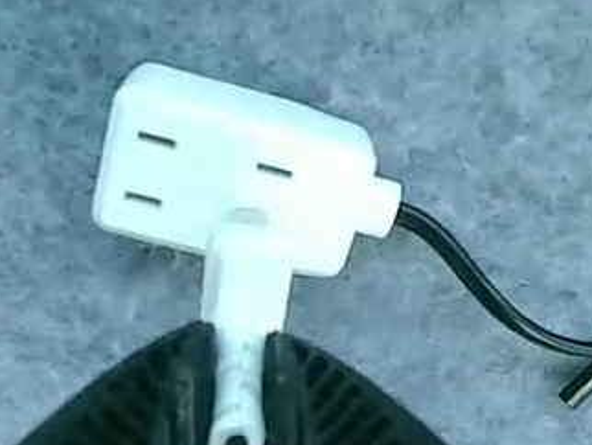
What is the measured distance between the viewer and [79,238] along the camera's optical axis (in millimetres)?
176

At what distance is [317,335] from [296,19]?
0.07 meters

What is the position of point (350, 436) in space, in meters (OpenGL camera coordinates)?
(0.007, -0.027, -0.106)

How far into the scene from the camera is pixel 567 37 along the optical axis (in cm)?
15.4

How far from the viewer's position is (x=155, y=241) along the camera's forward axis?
158 mm

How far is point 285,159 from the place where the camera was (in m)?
0.15

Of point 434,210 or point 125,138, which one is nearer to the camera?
point 125,138

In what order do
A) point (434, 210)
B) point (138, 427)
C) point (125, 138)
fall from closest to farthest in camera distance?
point (138, 427) → point (125, 138) → point (434, 210)

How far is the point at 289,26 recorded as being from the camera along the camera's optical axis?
6.11 inches

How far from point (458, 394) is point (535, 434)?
0.070 ft

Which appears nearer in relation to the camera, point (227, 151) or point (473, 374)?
point (227, 151)

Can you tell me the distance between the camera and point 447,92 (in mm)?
159

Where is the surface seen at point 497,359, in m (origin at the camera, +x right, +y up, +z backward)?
(0.045, -0.030, -0.184)

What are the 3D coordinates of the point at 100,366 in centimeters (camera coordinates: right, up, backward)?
(-4.5, -3.3, -19.0)

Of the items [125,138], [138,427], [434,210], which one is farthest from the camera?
[434,210]

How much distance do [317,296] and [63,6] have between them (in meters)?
0.08

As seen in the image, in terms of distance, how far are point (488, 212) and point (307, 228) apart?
0.131 ft

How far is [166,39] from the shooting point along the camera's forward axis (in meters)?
0.16

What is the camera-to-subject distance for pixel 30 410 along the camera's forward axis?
0.20m

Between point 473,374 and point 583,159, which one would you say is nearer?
point 583,159

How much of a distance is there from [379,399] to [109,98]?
85 mm

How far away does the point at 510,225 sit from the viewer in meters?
0.17

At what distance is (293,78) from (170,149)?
0.093 feet
